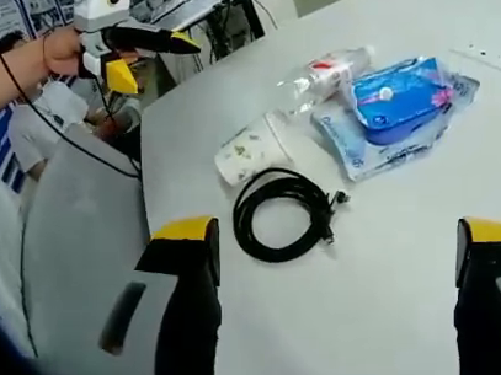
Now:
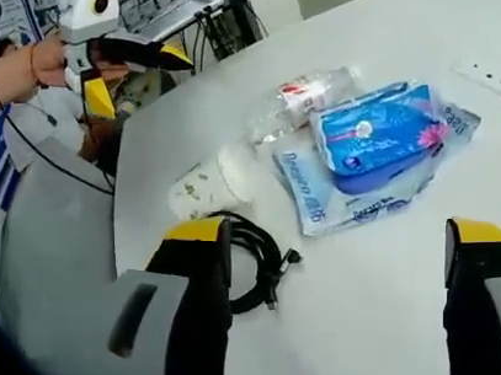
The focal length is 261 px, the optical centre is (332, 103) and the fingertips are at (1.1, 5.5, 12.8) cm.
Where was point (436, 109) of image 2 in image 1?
[442, 77]
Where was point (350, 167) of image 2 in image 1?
[379, 123]
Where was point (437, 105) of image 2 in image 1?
[443, 73]
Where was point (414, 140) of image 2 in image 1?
[428, 101]
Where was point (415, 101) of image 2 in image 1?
[425, 71]
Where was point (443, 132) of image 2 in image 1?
[451, 94]
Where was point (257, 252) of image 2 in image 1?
[307, 199]
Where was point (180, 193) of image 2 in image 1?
[229, 155]
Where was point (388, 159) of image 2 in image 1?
[408, 116]
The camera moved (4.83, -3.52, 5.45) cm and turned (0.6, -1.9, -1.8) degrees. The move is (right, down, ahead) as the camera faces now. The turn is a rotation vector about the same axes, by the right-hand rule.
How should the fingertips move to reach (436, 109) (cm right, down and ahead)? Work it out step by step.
Match in image 1: (442, 77)
Lens distortion: too large to triangulate
Estimated depth: about 27.7 cm
Right of the camera: about 11.7 cm
Down from the camera: about 0.7 cm
Offset = (right, down, depth) - fingertips = (11.7, 0.7, 27.7) - (1.1, 5.5, 12.8) = (10.6, -4.8, 14.9) cm
Is that point where the fingertips would close? no
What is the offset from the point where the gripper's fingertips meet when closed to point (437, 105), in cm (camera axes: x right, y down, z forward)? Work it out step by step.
Match in image 1: (443, 73)
Lens distortion: too large to triangulate
Estimated depth: about 27.8 cm
Right of the camera: about 11.9 cm
Down from the camera: about 0.2 cm
Offset = (right, down, depth) - fingertips = (11.9, 0.2, 27.8) - (1.1, 5.5, 12.8) = (10.8, -5.3, 15.0) cm
Is that point where the fingertips would close? no
